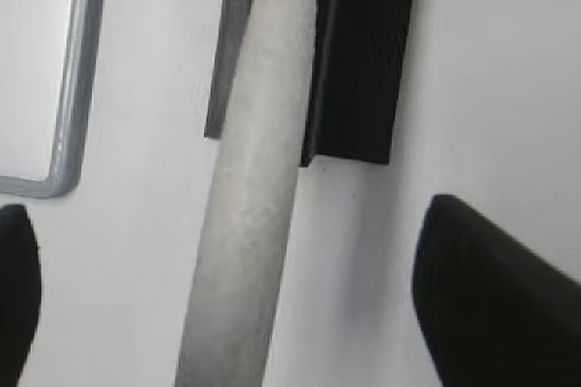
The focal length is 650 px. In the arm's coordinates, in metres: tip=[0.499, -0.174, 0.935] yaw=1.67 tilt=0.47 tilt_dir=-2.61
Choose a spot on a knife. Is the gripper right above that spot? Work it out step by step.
Knife: pixel (253, 183)
Going straight down, the gripper lands at: (240, 243)
Offset right in the image: about 0.003 m
Offset up in the image: about 0.013 m
Image right, in the arm's axes = (cos(yaw), sin(yaw)) = (cos(1.67), sin(1.67)) = (-0.099, 0.995)
Image up, in the arm's axes = (-sin(yaw), cos(yaw)) = (-0.995, -0.099)
Move = offset right * image right + offset up * image up = 0.003 * (-0.099, 0.995) + 0.013 * (-0.995, -0.099) = (-0.013, 0.002) m
Goal = tip + move = (0.499, -0.174) + (-0.013, 0.002) = (0.486, -0.172) m
Distance to move = sqrt((-0.013)^2 + 0.002^2) = 0.013 m
Lined up (within 0.02 m)? 0.013 < 0.02, so yes
